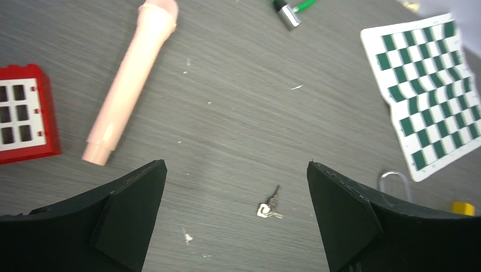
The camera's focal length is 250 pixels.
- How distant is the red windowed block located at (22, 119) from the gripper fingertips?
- About 246 millimetres.
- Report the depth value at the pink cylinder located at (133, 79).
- About 298 millimetres.
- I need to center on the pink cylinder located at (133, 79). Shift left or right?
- Left.
